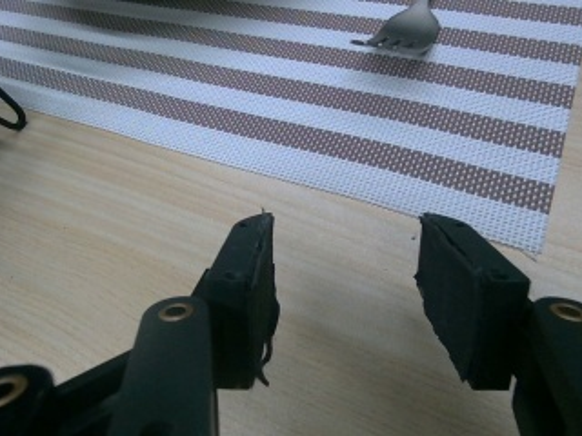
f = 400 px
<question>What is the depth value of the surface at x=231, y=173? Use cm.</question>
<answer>15.2</answer>
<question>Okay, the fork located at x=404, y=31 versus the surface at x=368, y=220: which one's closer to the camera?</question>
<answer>surface at x=368, y=220</answer>
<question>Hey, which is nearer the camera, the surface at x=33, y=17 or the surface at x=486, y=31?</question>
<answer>surface at x=486, y=31</answer>
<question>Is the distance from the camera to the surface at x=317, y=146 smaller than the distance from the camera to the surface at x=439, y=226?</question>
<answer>No.</answer>
